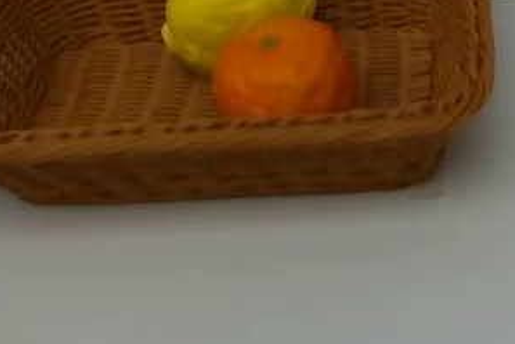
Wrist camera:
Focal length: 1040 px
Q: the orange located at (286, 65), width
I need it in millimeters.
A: Around 70 mm.
